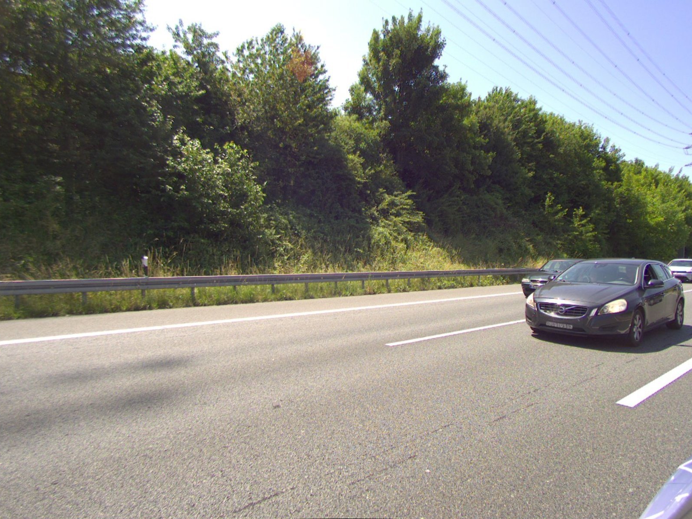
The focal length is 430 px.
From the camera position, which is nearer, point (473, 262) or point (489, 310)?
point (489, 310)

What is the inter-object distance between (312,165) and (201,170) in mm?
8563

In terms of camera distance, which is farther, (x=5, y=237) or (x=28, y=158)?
(x=28, y=158)

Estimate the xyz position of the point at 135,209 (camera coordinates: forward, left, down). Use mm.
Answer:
(16567, 8124, -1863)

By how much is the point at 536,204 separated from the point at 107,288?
129 ft

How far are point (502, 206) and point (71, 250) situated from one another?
28893mm

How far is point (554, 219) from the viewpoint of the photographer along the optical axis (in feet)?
126

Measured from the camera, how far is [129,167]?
16.0 m

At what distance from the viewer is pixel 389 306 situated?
12069 millimetres

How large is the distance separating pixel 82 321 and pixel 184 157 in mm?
8544

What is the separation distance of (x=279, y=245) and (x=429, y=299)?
24.7 feet

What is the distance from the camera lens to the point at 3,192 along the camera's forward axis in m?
14.7

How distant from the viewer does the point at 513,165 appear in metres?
39.1

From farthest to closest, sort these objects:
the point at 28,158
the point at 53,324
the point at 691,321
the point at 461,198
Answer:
the point at 461,198, the point at 28,158, the point at 691,321, the point at 53,324

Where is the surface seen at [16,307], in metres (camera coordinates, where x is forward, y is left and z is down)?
(9.80, 7.48, 1.04)

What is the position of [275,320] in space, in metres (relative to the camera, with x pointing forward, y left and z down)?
(9.36, 1.53, 1.28)

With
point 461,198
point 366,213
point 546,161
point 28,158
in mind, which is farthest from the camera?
point 546,161

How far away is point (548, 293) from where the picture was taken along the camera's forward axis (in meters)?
7.79

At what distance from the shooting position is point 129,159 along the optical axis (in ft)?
53.6

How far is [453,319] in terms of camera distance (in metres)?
9.84

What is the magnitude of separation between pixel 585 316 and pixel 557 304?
51 centimetres

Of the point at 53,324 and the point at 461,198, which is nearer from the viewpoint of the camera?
the point at 53,324

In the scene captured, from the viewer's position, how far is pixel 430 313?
10.7 m
